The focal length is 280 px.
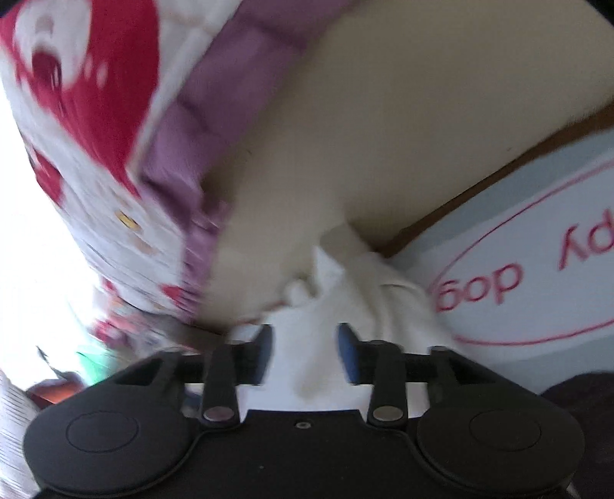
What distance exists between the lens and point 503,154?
0.17 m

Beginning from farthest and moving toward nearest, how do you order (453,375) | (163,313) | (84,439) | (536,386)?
(163,313) > (536,386) > (453,375) > (84,439)

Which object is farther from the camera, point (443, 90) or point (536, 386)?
point (443, 90)

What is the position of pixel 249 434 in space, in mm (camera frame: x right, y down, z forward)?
(-11, 35, 51)

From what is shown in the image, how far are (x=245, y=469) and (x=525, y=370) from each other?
0.499ft

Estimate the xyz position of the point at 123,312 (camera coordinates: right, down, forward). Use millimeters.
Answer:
(-564, 157, 776)

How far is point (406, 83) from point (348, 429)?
198 millimetres

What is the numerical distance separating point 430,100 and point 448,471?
20.8cm

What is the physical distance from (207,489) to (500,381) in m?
0.07

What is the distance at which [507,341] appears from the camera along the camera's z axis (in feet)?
0.43

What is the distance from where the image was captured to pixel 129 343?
0.84 metres

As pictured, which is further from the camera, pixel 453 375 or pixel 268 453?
pixel 453 375

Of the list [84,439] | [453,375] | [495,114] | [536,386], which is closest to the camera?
[84,439]

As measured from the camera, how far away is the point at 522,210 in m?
0.14

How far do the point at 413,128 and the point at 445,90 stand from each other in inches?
1.56

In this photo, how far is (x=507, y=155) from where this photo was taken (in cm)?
17.3

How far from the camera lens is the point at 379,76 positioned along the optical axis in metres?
0.16

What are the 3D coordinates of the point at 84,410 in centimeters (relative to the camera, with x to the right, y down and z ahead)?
(-5.1, 3.4, 4.6)

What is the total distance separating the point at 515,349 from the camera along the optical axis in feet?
0.41

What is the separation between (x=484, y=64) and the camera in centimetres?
12.9

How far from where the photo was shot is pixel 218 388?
2.62 inches

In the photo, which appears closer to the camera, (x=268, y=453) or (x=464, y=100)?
(x=268, y=453)

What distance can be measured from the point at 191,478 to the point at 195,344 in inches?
35.24
